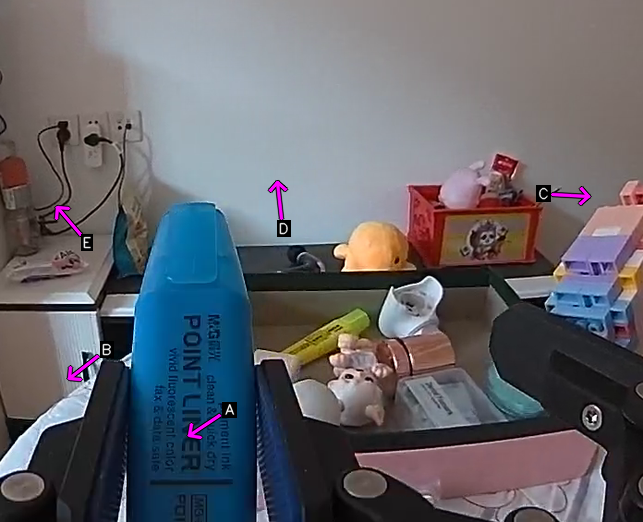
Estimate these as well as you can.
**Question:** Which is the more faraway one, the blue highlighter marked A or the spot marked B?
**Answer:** The spot marked B is further.

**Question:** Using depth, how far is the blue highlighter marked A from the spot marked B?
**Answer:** My estimate is 1.29 m.

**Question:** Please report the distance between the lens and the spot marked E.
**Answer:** Somewhere near 1.43 m.

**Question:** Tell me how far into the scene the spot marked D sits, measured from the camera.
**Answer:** I'd say 1.53 m.

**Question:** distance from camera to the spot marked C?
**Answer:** I'd estimate 1.71 m.

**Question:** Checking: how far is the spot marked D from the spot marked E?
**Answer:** Approximately 0.61 m.

